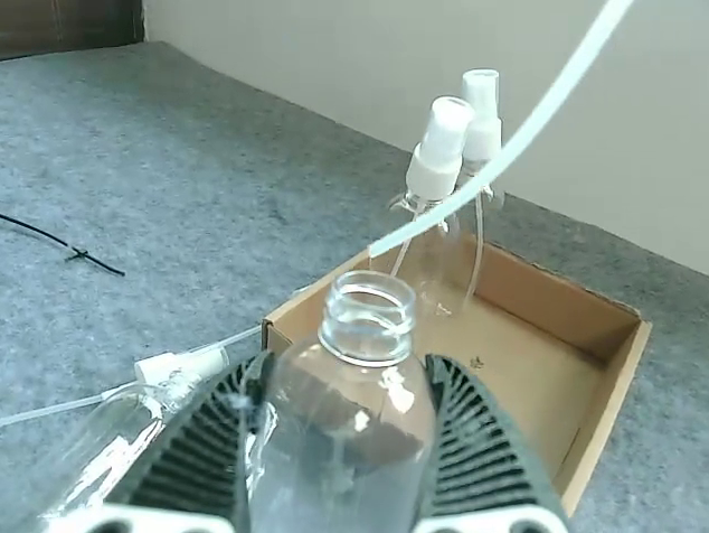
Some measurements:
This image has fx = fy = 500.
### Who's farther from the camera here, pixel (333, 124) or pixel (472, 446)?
pixel (333, 124)

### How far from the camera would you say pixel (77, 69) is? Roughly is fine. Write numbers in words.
twenty-three inches

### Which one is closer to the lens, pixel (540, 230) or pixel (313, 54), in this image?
pixel (540, 230)

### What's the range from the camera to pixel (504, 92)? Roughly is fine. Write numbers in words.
seventeen inches

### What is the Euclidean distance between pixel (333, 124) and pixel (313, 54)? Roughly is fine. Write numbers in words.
three inches

